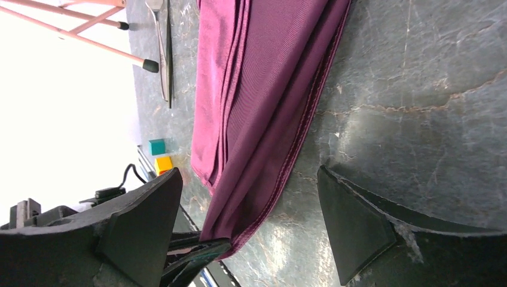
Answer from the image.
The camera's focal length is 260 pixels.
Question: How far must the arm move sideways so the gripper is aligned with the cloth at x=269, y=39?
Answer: 13 mm to the right.

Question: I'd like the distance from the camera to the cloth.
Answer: Around 171 mm.

